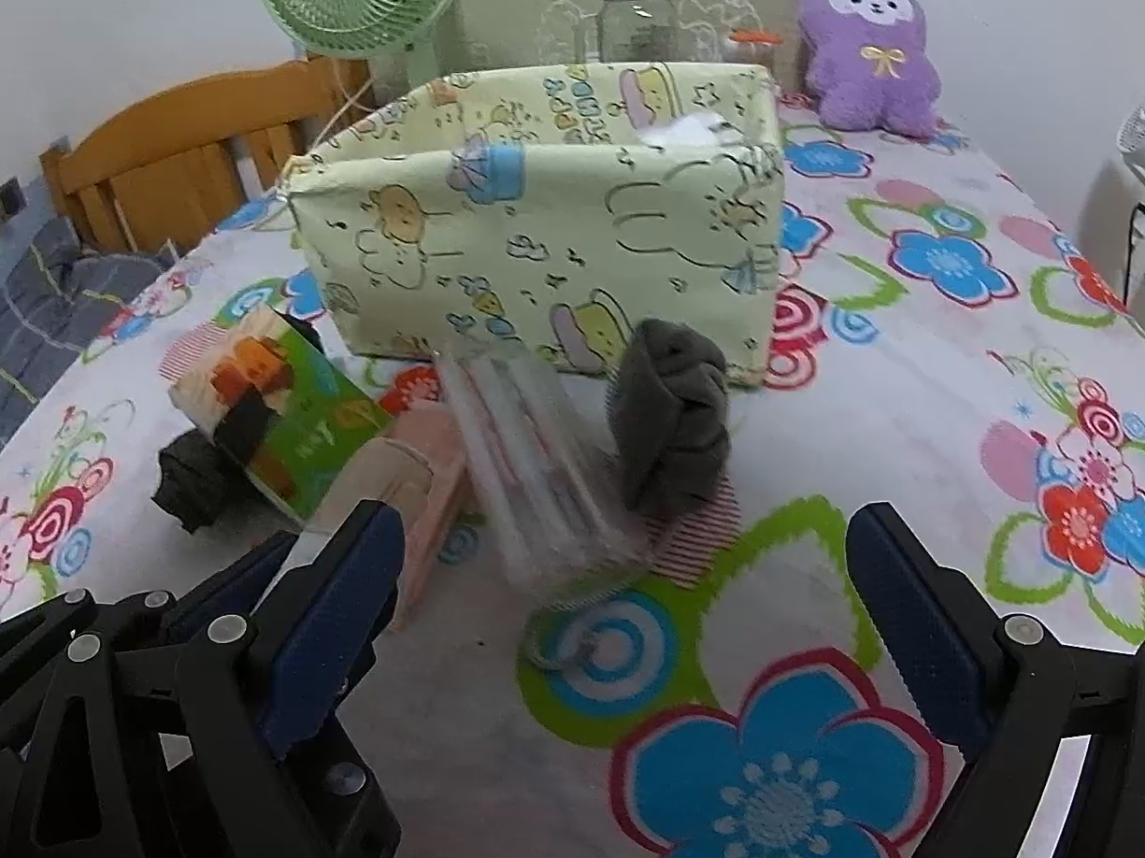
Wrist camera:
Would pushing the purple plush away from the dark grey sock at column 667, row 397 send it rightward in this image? yes
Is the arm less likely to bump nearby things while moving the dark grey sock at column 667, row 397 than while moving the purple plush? yes
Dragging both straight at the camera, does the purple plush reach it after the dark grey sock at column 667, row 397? yes
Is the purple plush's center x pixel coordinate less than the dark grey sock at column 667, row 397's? no
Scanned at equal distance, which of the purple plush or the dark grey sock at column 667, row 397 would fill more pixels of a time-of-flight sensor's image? the purple plush
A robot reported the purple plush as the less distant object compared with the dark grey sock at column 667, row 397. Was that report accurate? no
